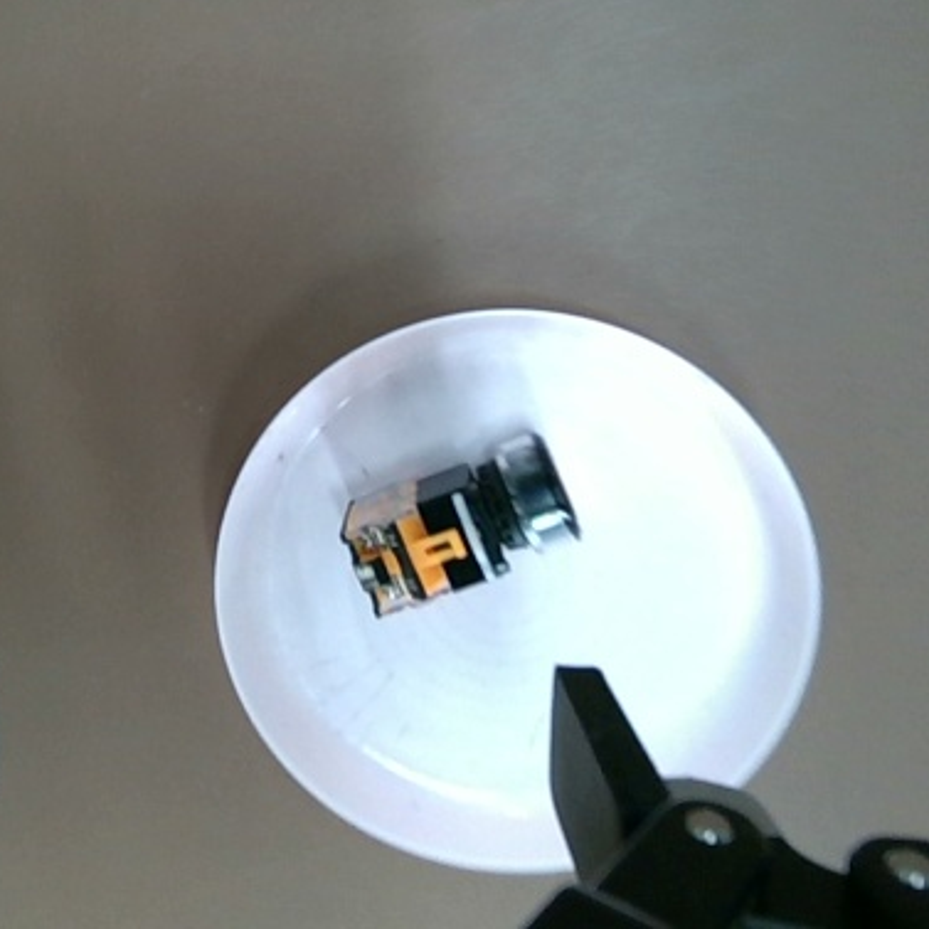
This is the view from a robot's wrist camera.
Relative to where the white plate at (412,718) is in the frame, is the component at (432,535) up or down?
up
gripper left or right of the white plate at (412,718)?
left
Is your hand currently to the left of the component at (432,535)? Yes or no?
Yes
If the gripper were moved 20 cm forward, would its fingertips pass beyond the white plate at (412,718)? Yes or no?
Yes
